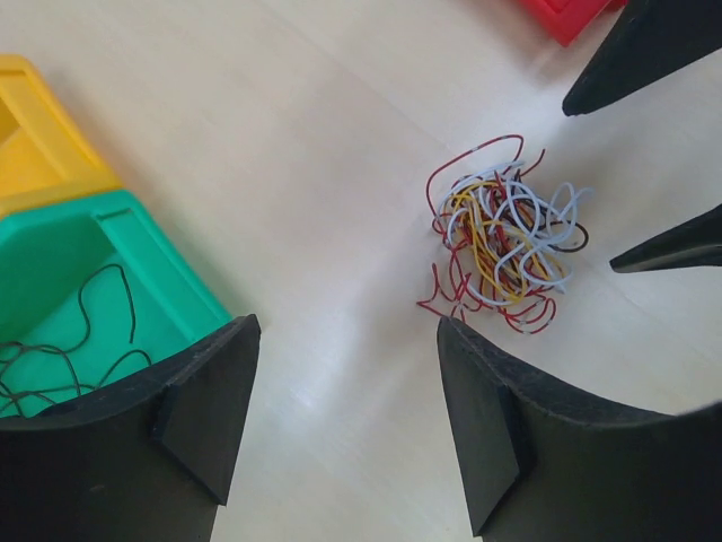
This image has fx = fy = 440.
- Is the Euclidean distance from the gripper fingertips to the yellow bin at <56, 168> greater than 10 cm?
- Yes
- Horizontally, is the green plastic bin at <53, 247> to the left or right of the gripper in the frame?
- Left
